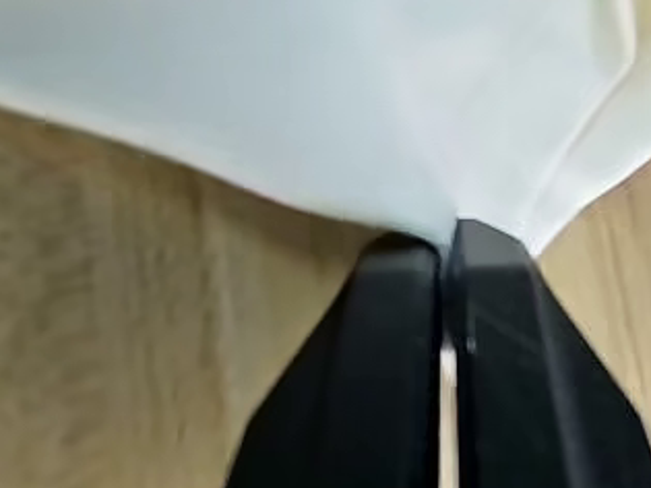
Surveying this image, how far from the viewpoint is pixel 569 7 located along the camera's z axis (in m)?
0.122

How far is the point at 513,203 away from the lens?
4.41 inches

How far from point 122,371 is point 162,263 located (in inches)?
0.61

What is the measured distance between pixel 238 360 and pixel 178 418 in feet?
0.037

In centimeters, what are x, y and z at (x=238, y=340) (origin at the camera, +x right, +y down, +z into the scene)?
(-1.3, 1.4, 9.6)

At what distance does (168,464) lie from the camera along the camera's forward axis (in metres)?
0.094

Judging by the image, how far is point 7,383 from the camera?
0.088 metres

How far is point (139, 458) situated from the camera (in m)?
0.093

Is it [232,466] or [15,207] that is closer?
[232,466]

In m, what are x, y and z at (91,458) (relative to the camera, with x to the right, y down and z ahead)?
(-0.031, 0.028, 0.090)

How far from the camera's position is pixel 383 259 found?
0.256 feet

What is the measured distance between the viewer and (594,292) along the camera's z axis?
0.123 meters

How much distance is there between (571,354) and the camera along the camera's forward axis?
64 millimetres

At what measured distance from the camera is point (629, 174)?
0.412 feet

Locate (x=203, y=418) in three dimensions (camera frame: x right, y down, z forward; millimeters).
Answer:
(-17, 25, 96)

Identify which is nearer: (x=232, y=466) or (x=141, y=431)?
(x=232, y=466)

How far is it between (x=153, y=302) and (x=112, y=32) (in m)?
0.041
